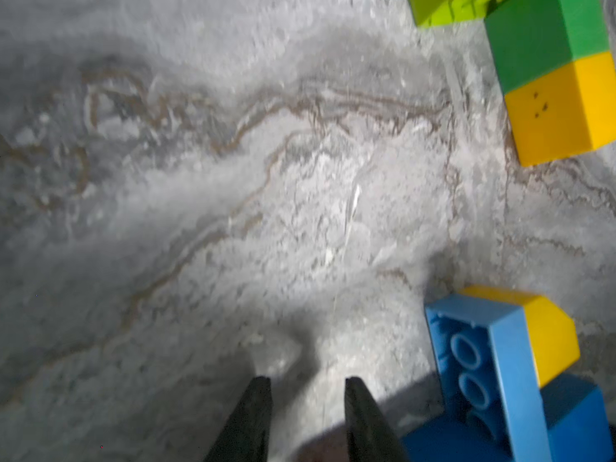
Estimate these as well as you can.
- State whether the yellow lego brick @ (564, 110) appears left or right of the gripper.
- Looks like right.
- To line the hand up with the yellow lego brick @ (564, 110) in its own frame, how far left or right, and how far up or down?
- Move 119 mm to the right and 78 mm up.
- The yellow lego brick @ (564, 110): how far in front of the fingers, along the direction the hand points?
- Roughly 79 mm ahead of the tips.
